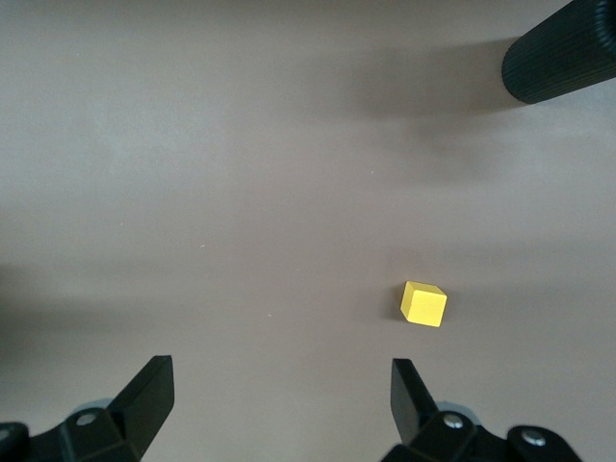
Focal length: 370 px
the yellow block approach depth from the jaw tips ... 0.362 m
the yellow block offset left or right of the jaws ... 0.179 m to the right
